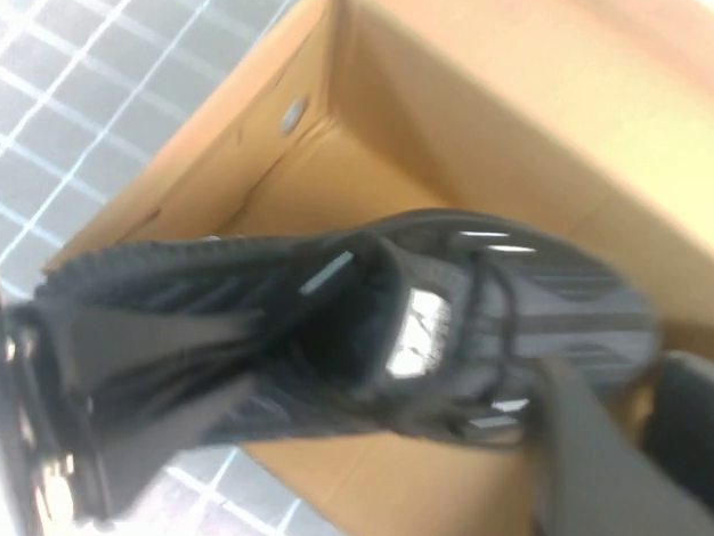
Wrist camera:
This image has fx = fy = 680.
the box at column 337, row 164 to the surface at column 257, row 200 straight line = 6 centimetres
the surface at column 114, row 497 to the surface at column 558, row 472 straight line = 11 centimetres
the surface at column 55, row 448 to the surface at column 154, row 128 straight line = 35 centimetres
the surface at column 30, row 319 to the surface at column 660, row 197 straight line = 30 centimetres
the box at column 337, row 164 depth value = 48 centimetres
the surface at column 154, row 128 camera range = 48 centimetres
